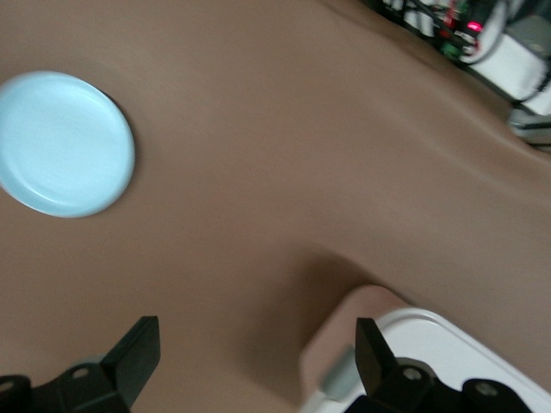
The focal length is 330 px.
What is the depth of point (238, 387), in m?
0.548
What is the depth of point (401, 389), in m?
0.098
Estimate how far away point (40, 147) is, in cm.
44.7
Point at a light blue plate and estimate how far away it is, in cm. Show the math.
Position in the image: (67, 142)
Opposite edges: (67, 75), (67, 217)
Size in pixels = 217 - 75 = 142 px
Real size ≈ 18.8 cm
Depth = focal length × real size / size in pixels = 330 × 18.8 / 142 = 43.7 cm
